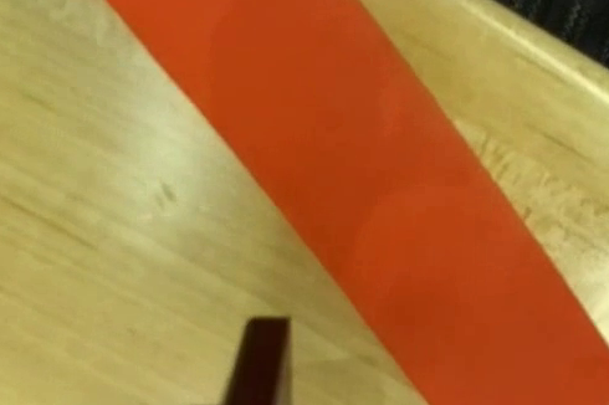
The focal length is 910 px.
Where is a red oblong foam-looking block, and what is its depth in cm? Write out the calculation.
Position in the image: (326, 133)
Edges: (256, 180), (406, 61)
Size in pixels = √((406 − 256)² + (180 − 61)²) = 191 px
True size ≈ 3.6 cm
Depth = focal length × true size / size in pixels = 910 × 3.6 / 191 = 17.2 cm
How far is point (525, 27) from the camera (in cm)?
20.6
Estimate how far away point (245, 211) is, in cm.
21.4
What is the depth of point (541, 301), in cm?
18.1
